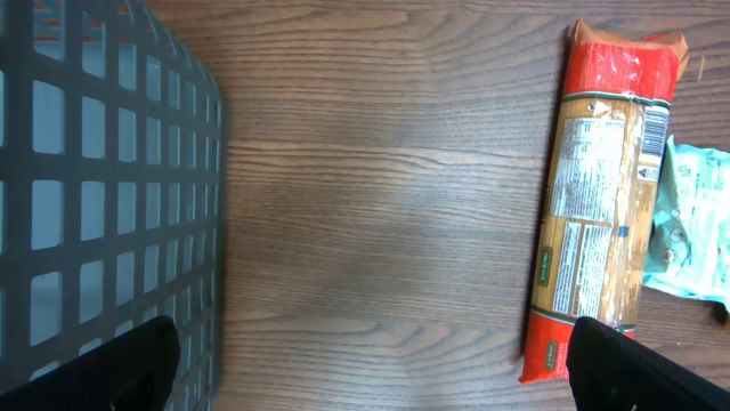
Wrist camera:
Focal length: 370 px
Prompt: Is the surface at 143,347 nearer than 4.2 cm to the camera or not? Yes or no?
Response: no

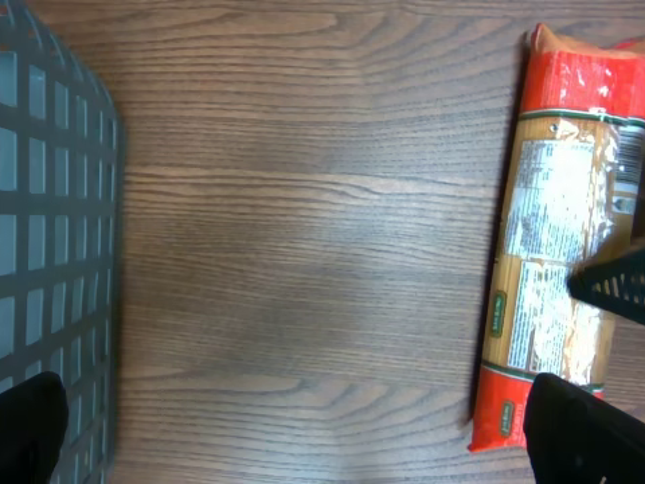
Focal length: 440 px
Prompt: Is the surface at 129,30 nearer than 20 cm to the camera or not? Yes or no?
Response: no

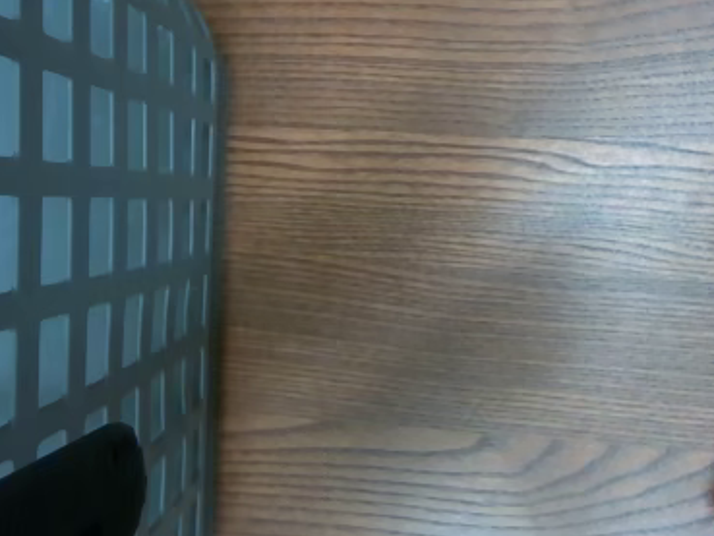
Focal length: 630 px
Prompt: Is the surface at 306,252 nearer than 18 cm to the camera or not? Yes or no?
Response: no

